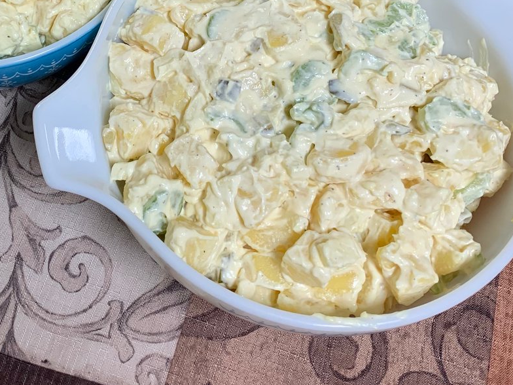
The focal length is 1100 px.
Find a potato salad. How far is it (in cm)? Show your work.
Position in the image: (301, 130)
Endpoints: (125, 23), (479, 256)
Apparent size = sqrt((479 - 125)^2 + (256 - 23)^2) = 424 px
Real size: about 24.0 cm
Depth = focal length * real size / apparent size = 1100 * 24.0 / 424 = 62.3 cm
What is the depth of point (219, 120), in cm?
62.2
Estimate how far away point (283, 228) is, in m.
0.60
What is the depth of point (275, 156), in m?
0.61
